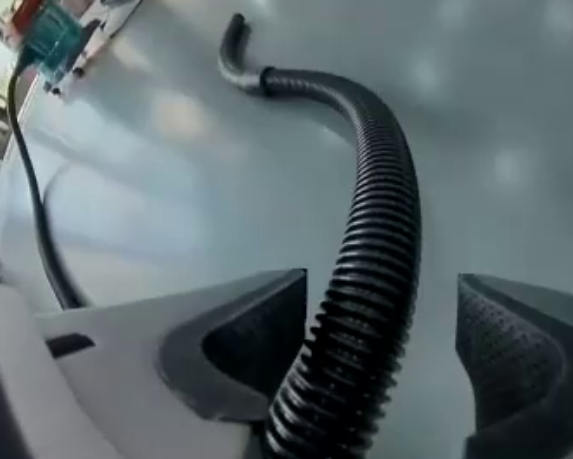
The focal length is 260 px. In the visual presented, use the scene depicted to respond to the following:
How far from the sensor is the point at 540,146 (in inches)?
8.01

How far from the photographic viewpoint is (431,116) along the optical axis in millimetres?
280

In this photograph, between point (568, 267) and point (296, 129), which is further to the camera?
point (296, 129)

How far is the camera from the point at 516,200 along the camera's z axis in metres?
0.219

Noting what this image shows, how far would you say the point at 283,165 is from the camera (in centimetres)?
38.3

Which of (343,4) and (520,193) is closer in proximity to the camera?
(520,193)

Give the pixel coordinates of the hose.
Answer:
(376, 220)

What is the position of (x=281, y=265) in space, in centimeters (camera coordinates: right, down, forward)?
(-0.7, 4.7, 35.9)

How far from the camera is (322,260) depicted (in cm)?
33.3

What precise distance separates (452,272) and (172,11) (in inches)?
43.96

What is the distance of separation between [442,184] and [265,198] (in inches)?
9.50

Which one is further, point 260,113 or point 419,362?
point 260,113

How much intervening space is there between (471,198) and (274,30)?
50.9cm

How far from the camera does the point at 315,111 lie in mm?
373

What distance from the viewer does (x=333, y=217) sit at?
33.4 cm

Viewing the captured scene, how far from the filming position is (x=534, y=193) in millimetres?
208

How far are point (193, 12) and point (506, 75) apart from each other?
884 mm

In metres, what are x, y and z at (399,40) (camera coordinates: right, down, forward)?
(0.166, -0.301, 0.320)
